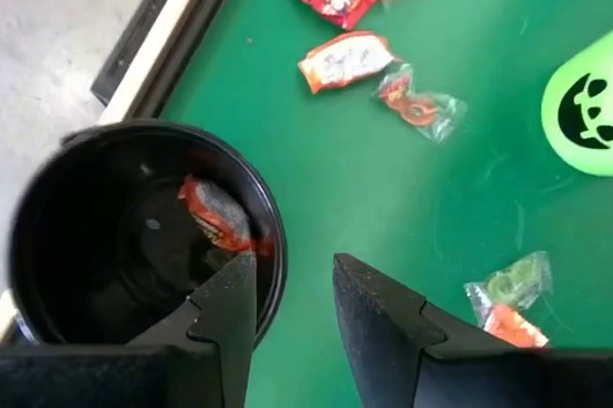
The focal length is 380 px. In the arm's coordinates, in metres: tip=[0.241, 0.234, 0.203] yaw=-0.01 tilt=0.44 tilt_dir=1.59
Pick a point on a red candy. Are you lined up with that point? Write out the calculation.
Red candy: pixel (216, 217)
Spot straight below the gripper: (284, 254)
Gap right in the image ≈ -0.047 m
Gap up in the image ≈ 0.025 m
Image right, in the arm's axes = (cos(yaw), sin(yaw)) = (cos(-0.01), sin(-0.01)) = (1.000, -0.010)
Image up, in the arm's axes = (-sin(yaw), cos(yaw)) = (0.010, 1.000)
Move = gap right × image right + gap up × image up = -0.047 × (1.000, -0.010) + 0.025 × (0.010, 1.000) = (-0.047, 0.025) m
Target = tip + move = (0.241, 0.234) + (-0.047, 0.025) = (0.194, 0.259) m
Length of the move = √((-0.047)² + 0.025²) = 0.053 m
Lined up (within 0.02 m)? 0.053 ≥ 0.02, so no
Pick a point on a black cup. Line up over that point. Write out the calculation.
Black cup: pixel (109, 246)
Spot straight below the gripper: (284, 254)
Gap right in the image ≈ -0.135 m
Gap up in the image ≈ 0.003 m
Image right, in the arm's axes = (cos(yaw), sin(yaw)) = (cos(-0.01), sin(-0.01)) = (1.000, -0.010)
Image up, in the arm's axes = (-sin(yaw), cos(yaw)) = (0.010, 1.000)
Move = gap right × image right + gap up × image up = -0.135 × (1.000, -0.010) + 0.003 × (0.010, 1.000) = (-0.135, 0.004) m
Target = tip + move = (0.241, 0.234) + (-0.135, 0.004) = (0.106, 0.238) m
Length of the move = √((-0.135)² + 0.004²) = 0.135 m
Lined up before moving (within 0.02 m)? 0.135 ≥ 0.02, so no
